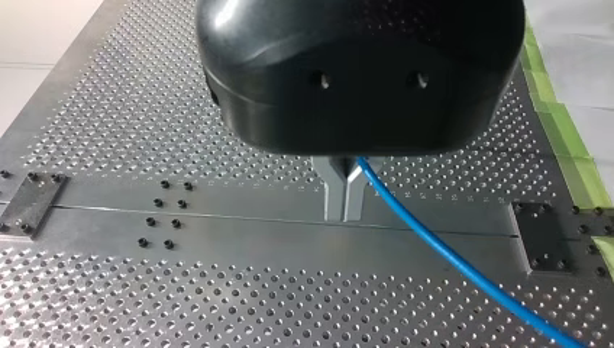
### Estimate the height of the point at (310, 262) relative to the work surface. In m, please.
Its height is 0.000 m.

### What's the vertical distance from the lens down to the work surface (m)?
The camera is at 0.439 m.

